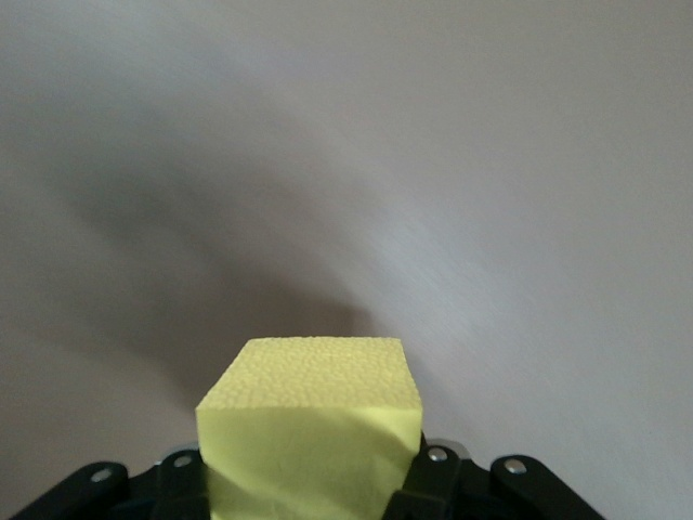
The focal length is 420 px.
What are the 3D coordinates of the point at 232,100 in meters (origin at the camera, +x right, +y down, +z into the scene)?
(-0.051, -0.070, 0.182)

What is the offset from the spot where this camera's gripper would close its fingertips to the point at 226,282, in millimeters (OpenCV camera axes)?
(-44, -51, 25)

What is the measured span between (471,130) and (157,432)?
20.0 cm

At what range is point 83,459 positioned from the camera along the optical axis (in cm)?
19.2

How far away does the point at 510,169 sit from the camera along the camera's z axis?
0.628 ft

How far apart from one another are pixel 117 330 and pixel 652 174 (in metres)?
0.258

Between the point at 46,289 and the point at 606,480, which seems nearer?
the point at 46,289

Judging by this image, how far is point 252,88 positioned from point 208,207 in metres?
0.055

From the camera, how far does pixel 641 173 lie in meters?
0.195

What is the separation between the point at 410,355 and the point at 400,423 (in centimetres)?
9.4

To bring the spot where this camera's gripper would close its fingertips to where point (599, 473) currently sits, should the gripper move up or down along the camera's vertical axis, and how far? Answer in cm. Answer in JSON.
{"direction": "down", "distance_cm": 4.7}

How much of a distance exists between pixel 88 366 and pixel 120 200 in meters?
0.077

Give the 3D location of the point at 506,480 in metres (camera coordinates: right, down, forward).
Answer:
(0.039, 0.054, 0.102)

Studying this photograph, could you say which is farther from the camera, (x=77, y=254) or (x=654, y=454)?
(x=654, y=454)

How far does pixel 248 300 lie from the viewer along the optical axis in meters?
0.190

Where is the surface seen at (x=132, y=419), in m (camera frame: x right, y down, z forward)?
(-0.100, 0.073, 0.191)

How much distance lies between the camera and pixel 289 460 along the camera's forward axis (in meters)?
0.103

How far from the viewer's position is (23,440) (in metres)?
0.189

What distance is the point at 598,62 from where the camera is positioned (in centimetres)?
18.9

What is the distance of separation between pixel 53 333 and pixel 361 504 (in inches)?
6.29

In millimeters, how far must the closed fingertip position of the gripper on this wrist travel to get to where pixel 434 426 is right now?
66

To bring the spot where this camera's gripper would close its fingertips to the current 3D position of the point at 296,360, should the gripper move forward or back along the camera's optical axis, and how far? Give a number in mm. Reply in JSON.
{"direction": "back", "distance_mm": 29}

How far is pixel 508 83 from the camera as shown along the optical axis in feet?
0.616

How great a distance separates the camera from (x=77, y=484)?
0.101m
